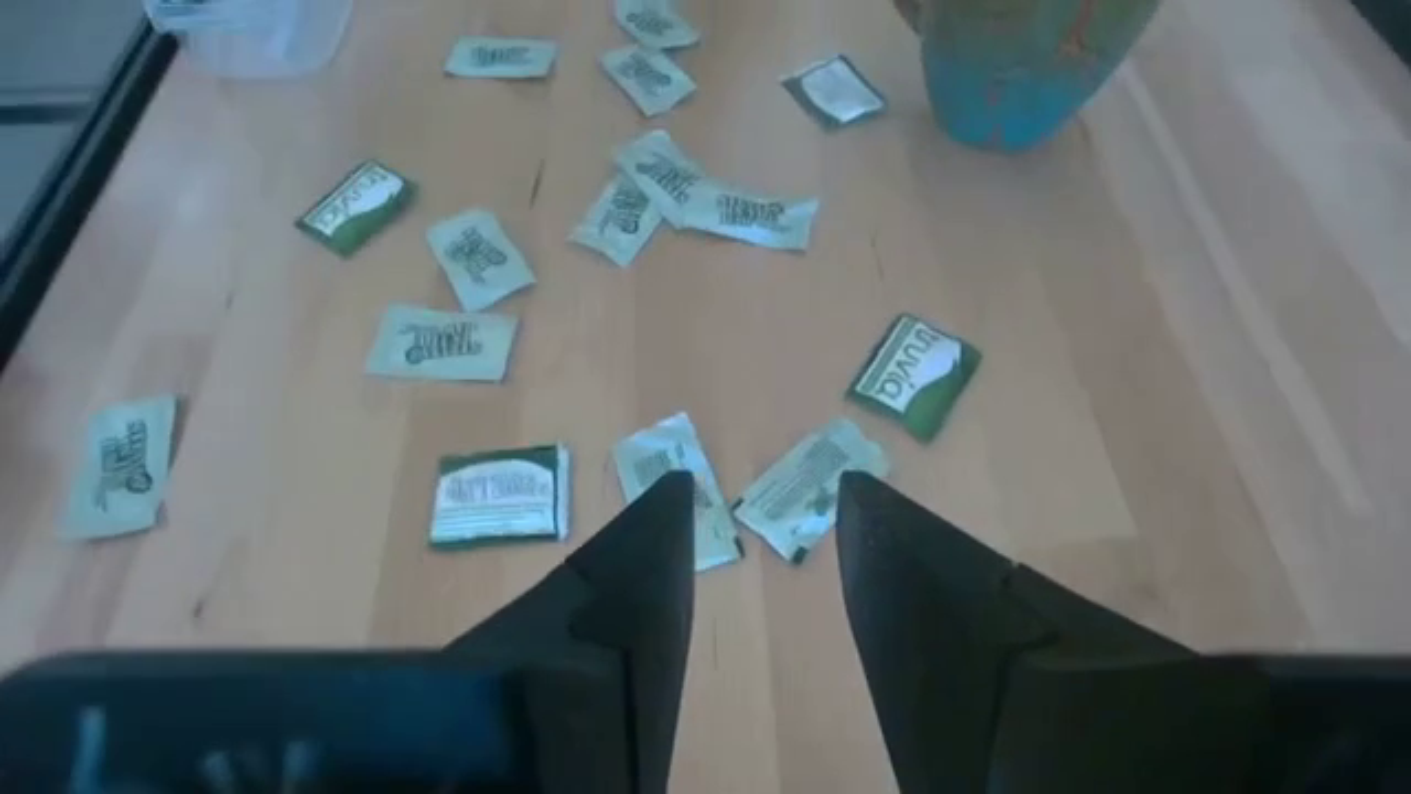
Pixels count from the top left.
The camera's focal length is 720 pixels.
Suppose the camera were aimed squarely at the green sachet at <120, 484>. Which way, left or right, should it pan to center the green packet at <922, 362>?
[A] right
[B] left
A
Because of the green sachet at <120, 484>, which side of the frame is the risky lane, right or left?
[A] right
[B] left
B
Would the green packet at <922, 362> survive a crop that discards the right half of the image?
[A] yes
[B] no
B
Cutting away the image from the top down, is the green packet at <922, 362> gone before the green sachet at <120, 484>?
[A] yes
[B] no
A
